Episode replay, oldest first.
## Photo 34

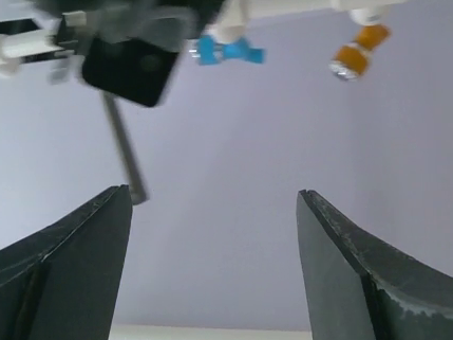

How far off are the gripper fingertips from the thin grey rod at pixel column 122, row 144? Around 41.5 cm, I'd say.
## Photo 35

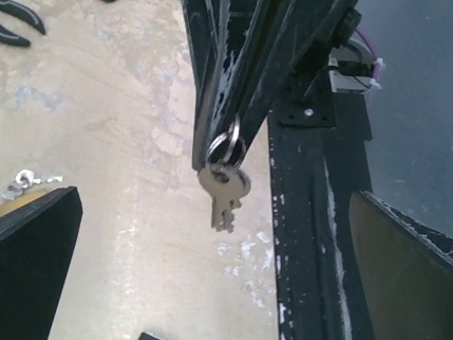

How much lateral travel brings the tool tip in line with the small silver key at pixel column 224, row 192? 0.4 cm to the right, approximately.
